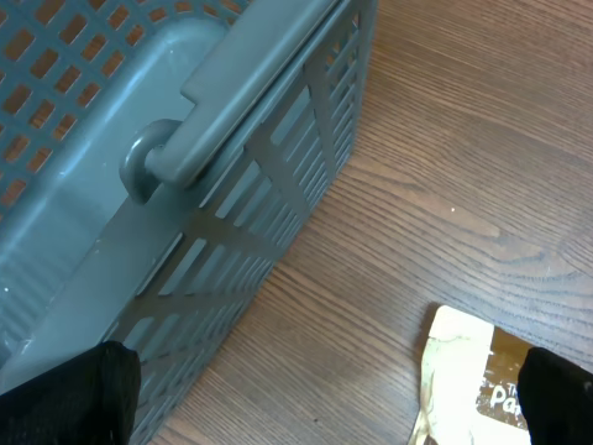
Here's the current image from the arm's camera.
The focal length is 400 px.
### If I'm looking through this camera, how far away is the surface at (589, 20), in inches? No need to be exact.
The surface at (589, 20) sits about 14in away.

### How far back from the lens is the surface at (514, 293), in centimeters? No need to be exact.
It's 32cm away.

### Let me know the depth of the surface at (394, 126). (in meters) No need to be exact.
I'd estimate 0.37m.

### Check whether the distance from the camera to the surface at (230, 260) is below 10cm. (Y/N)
N

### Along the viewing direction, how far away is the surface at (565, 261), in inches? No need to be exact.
About 13in.

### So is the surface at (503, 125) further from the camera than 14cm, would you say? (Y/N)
Y

